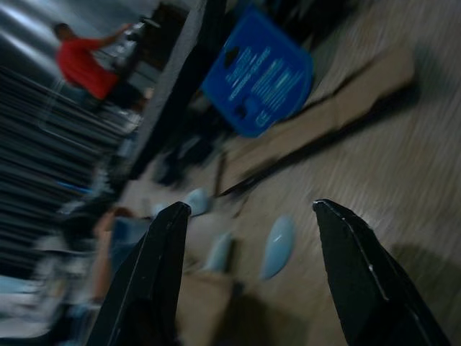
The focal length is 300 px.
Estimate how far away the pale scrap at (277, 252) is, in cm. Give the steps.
Real size ≈ 3.3 cm
Edges: (273, 276), (285, 216)
Size in pixels = √((285 − 273)² + (276 − 216)²) = 61 px
Depth = focal length × real size ÷ size in pixels = 300 × 3.3 ÷ 61 = 16.2 cm
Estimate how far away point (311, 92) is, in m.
0.18
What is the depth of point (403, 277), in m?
0.07
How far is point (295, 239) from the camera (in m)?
0.15
